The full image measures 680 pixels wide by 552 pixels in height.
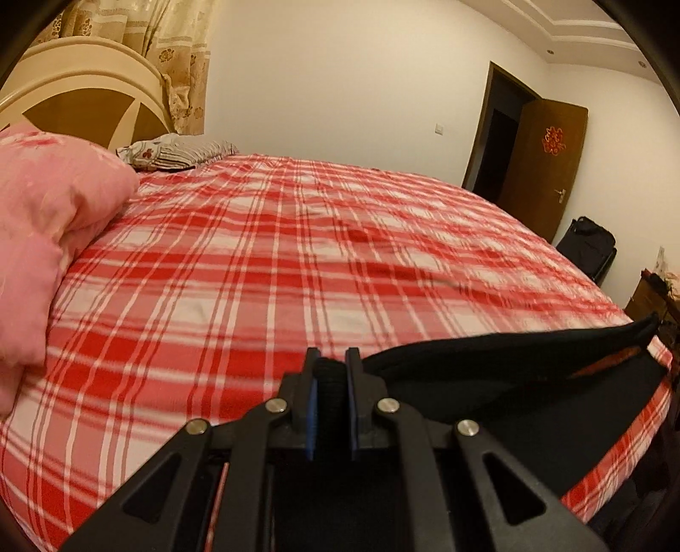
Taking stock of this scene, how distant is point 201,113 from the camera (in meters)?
1.196

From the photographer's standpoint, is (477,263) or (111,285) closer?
(111,285)

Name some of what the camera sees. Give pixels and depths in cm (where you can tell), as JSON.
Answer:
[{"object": "cream headboard", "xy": [85, 94]}, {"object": "pink quilt", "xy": [47, 238]}, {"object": "striped pillow", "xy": [179, 153], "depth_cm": 71.8}]

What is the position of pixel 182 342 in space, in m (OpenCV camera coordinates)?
(-0.133, 0.047, 0.200)

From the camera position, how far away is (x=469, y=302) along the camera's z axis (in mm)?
341

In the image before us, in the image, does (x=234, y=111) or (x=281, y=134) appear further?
(x=281, y=134)

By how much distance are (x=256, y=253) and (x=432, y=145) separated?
2.400 meters

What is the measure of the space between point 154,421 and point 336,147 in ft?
7.367

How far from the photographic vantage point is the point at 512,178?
7.820ft

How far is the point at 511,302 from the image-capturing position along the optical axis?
37.9 centimetres

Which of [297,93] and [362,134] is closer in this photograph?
[297,93]

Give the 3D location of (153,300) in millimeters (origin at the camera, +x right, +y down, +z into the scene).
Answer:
(-191, 12, 230)

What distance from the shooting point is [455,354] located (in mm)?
128

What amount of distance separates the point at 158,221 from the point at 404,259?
1.453 feet

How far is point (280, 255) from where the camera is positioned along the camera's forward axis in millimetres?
356

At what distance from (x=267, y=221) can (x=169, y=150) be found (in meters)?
0.678

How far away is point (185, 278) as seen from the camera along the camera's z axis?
0.272 m

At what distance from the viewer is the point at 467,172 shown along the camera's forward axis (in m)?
2.247
